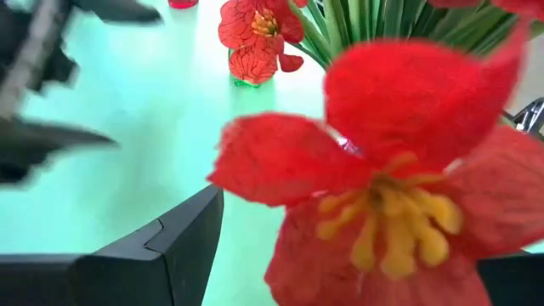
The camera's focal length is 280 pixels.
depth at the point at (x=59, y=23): 19.6 cm
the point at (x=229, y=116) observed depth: 35.9 cm
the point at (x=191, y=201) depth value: 8.7 cm
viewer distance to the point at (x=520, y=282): 4.5 cm
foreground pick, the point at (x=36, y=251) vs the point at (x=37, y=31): the point at (x=37, y=31)
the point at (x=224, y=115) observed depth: 36.2 cm
